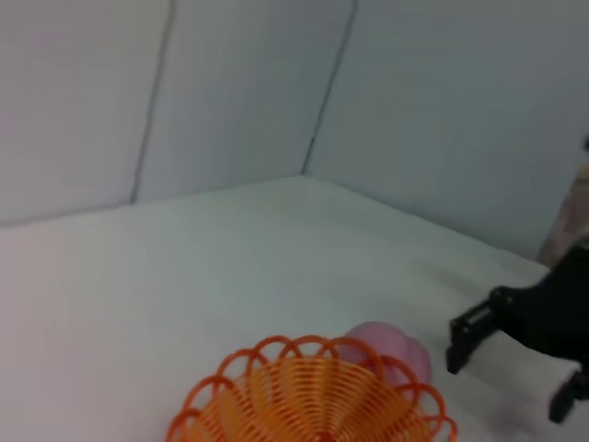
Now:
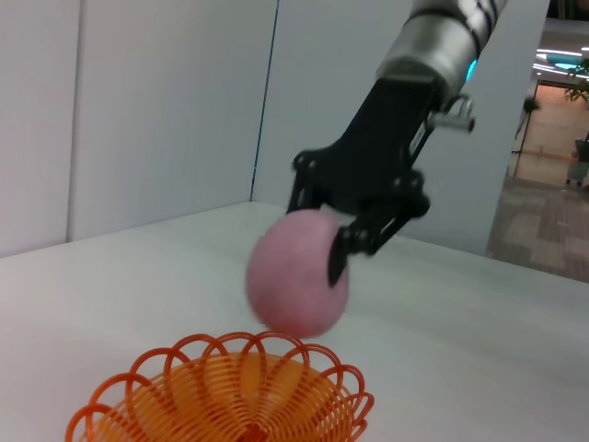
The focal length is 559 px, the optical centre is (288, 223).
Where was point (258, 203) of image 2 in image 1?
[312, 178]
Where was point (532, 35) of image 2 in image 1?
out of view
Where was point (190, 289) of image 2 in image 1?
[252, 270]
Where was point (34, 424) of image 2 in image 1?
[120, 409]
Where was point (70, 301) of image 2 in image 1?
[141, 271]
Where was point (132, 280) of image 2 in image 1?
[196, 253]
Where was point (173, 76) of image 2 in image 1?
[250, 42]
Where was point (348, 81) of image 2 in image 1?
[421, 63]
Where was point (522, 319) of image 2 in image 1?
hidden
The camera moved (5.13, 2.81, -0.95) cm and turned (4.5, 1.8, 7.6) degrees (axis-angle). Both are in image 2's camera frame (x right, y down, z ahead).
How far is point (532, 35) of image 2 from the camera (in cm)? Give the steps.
In image 1: out of view, so can't triangulate
Depth ≈ 82.7 cm
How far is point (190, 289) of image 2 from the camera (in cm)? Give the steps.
In image 1: (252, 270)
Lens distortion: small
With the camera's turn undone = (252, 270) rotated by (-4.5, -1.8, -7.6) degrees = (243, 320)
Disparity in x = 243 − 190 = 53 px
Pixels from centre = 243 − 288 = -45 px
Depth = (focal length × move right − pixels from centre × move ahead) / disparity = (559 × 5.13 − (-45) × (-0.95)) / 53 = (2867.67 − 42.75) / 53 = 2824.92 / 53 = 53.3 cm
